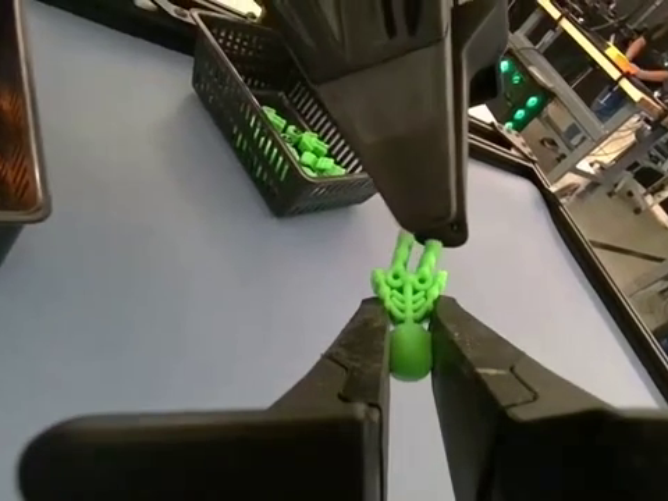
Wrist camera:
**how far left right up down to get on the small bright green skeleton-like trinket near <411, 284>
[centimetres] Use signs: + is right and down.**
(0.1, -0.9)

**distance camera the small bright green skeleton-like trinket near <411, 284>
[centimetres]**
10.8

